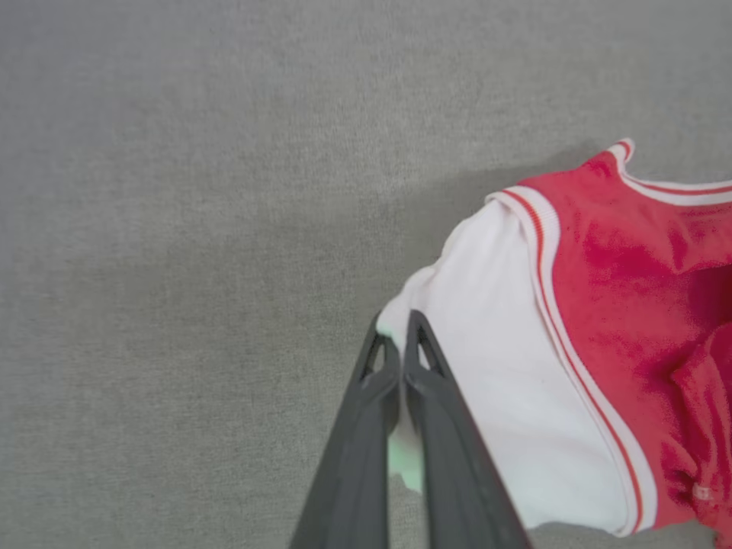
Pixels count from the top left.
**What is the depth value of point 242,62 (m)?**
0.241

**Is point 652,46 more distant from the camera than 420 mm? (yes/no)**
No.

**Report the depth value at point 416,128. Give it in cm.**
22.5

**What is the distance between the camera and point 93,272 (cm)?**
22.7

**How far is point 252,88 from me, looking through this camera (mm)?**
238

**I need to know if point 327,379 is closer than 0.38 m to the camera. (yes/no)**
Yes.

